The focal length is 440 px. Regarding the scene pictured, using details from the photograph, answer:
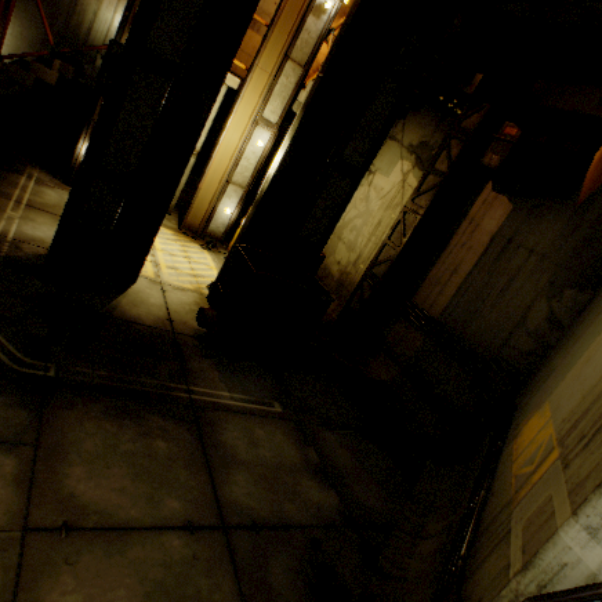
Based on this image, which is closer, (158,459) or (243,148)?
(158,459)

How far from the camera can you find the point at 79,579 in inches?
114

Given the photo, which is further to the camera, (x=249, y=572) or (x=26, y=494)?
(x=249, y=572)

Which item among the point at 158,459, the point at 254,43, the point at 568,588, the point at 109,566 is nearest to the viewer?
the point at 568,588

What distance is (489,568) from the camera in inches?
116

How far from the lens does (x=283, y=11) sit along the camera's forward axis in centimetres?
894

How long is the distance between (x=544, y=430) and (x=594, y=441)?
1.16 m

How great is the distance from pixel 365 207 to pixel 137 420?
24.3ft

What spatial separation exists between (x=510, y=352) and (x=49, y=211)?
7811 mm

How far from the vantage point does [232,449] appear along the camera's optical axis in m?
4.69

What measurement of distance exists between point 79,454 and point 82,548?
2.71 ft

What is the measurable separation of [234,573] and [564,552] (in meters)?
2.34

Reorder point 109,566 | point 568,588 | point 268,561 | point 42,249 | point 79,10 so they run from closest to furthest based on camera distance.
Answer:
point 568,588, point 109,566, point 268,561, point 42,249, point 79,10

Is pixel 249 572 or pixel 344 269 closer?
pixel 249 572

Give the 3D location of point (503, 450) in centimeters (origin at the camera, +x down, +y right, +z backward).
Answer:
(155, 212, -470)

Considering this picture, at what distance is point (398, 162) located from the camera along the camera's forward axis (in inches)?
380

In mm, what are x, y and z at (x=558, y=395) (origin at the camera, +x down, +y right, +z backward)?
(859, 2372, -4119)

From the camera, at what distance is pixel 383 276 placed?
824 centimetres

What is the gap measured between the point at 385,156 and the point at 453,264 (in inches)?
142

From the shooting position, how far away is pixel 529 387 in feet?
18.4

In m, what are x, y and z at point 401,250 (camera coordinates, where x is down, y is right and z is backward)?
(-0.94, 1.83, -8.04)

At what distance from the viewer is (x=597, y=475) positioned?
2400 mm

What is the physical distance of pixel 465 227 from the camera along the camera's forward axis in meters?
7.71
